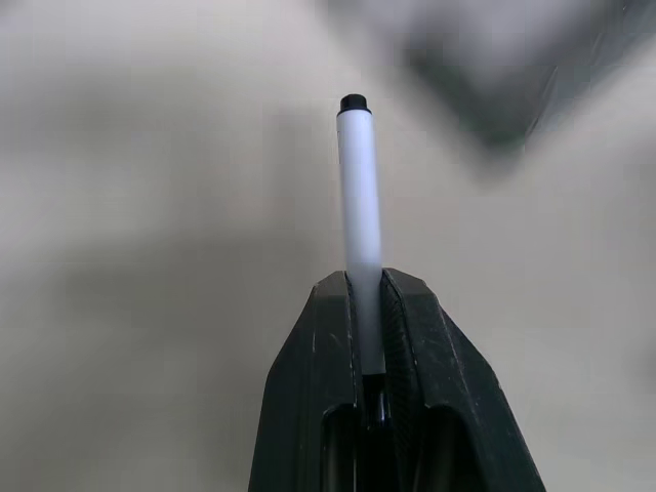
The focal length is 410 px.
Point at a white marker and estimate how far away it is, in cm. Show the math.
Pixel: (359, 226)
Opposite edges: (353, 94), (371, 373)
Apparent size = sqrt((371 - 353)^2 + (373 - 94)^2) = 280 px
True size ≈ 6.4 cm
Distance = focal length * true size / apparent size = 410 * 6.4 / 280 = 9.4 cm
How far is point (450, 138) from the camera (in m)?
0.147
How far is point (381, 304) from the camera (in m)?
0.087
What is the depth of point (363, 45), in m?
0.152
